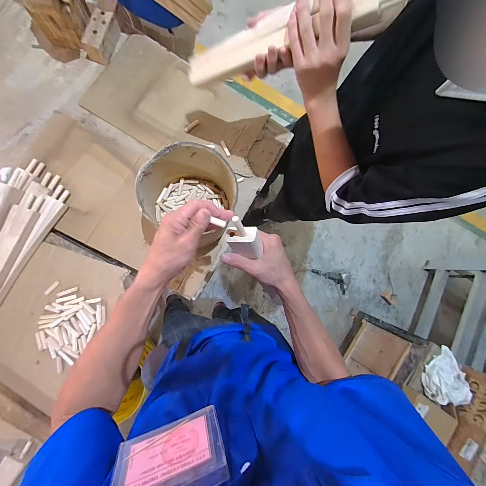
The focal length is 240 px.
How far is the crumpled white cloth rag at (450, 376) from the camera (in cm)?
95.9
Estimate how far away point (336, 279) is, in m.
1.52
